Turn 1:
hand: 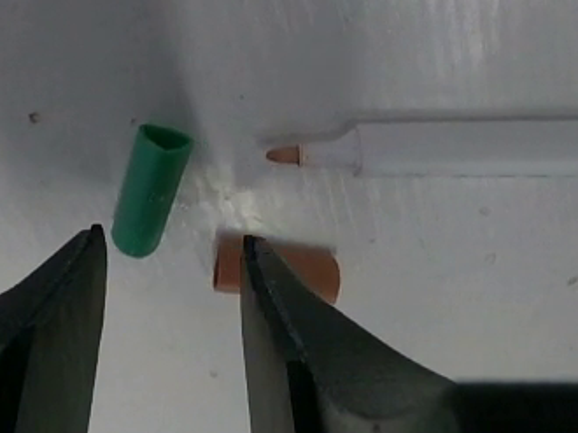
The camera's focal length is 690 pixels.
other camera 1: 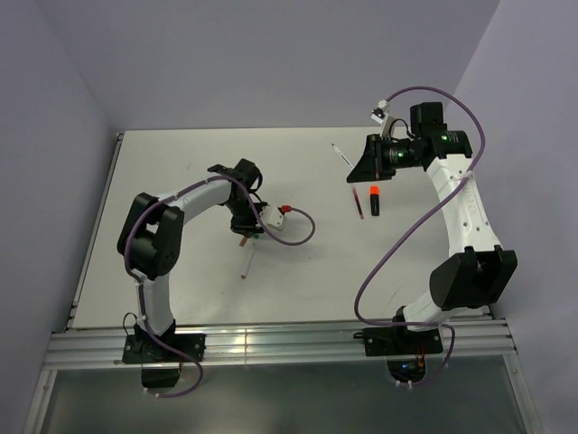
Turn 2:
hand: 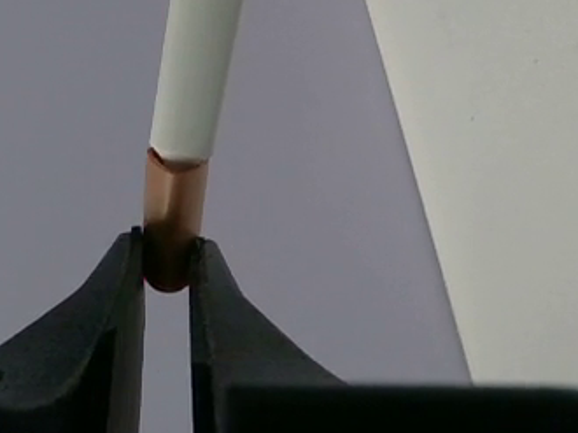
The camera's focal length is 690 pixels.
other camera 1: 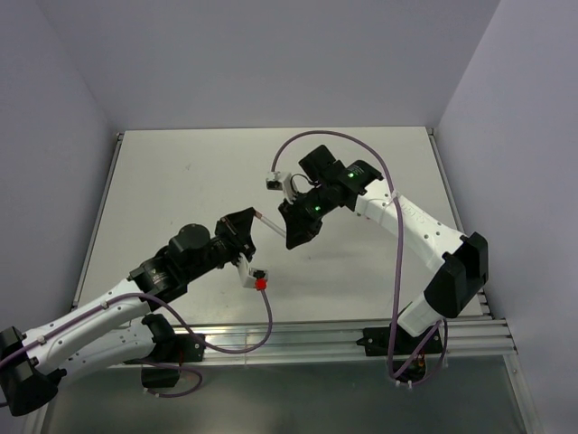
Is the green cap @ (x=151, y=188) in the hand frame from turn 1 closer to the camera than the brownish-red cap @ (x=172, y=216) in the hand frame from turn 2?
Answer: No
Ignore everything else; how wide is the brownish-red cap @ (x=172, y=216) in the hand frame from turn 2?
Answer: About 1.1 cm
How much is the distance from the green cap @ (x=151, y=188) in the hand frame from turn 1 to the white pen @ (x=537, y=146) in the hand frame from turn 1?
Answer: About 9.0 cm
